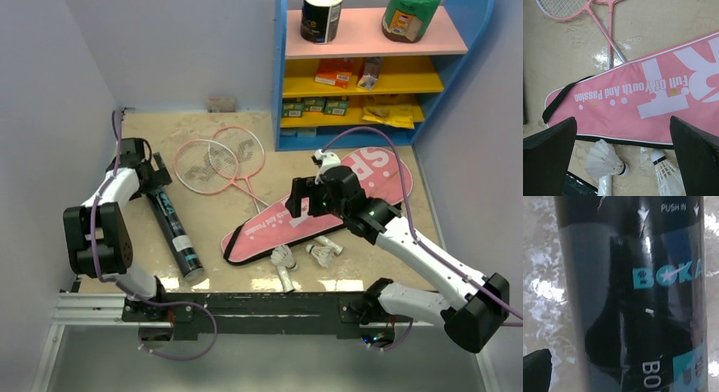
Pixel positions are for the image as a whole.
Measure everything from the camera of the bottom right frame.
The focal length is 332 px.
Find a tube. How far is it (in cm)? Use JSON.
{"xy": [635, 310], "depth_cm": 13.1}
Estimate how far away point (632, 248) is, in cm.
12.4
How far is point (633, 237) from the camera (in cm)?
12.2
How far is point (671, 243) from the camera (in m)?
0.127
